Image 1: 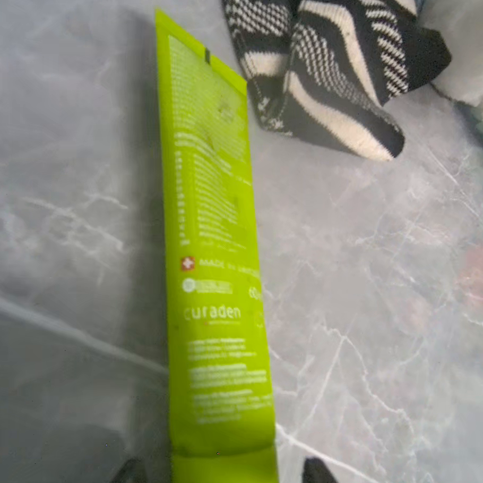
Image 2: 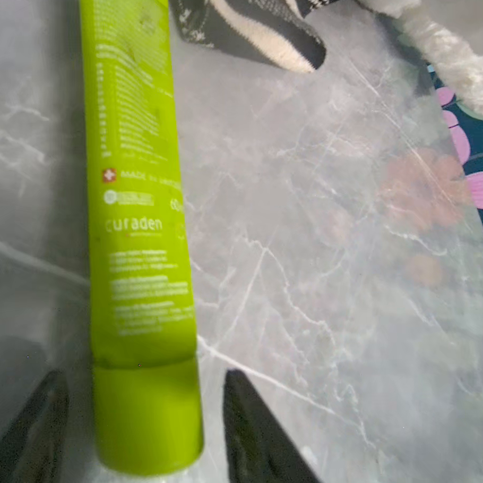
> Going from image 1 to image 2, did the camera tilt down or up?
Down.
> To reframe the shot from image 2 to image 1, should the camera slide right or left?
Left.
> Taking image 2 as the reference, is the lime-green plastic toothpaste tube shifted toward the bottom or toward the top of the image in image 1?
Toward the bottom.
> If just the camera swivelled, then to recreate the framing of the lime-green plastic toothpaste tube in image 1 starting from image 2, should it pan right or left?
Left.
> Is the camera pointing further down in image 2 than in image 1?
Yes.
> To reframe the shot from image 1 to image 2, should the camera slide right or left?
Right.
